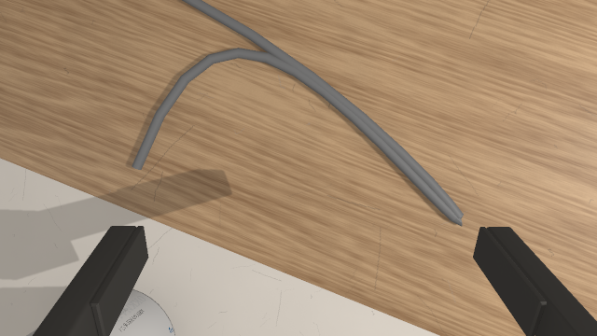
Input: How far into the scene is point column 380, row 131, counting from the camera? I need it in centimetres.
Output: About 23.7 cm from the camera.
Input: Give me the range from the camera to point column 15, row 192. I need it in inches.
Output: Around 10.9 in.
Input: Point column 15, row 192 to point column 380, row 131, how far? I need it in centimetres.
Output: Around 24.5 cm.
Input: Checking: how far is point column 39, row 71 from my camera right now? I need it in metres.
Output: About 0.267 m.
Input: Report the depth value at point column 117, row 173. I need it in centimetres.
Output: Around 26.6 cm.
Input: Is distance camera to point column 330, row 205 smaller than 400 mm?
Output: Yes
